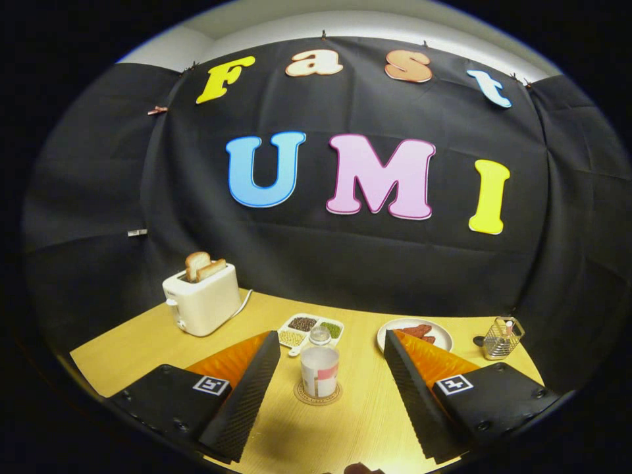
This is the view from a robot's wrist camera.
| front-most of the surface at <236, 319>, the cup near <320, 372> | The cup near <320, 372> |
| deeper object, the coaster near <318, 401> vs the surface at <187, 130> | The surface at <187, 130> |
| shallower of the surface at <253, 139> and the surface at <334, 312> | The surface at <334, 312> |
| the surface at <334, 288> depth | 73.2 cm |
